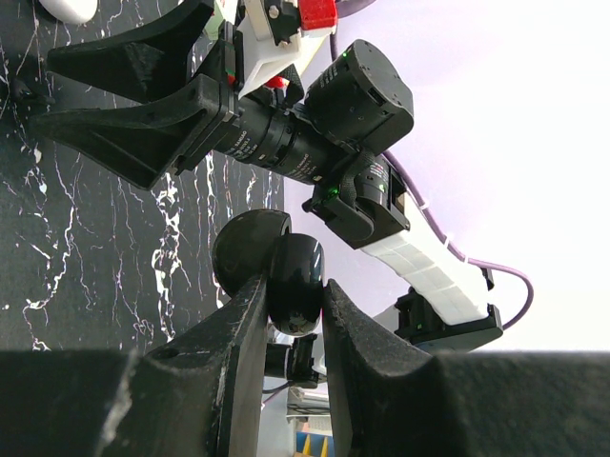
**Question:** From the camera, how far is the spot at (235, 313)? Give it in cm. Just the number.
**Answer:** 9.9

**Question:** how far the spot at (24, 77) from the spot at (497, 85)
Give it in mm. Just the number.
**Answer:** 848

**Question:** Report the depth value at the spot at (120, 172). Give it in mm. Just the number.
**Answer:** 255

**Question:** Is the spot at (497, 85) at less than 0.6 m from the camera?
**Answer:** no

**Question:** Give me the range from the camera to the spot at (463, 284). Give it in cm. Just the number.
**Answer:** 39.7

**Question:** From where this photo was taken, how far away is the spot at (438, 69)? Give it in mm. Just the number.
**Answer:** 817

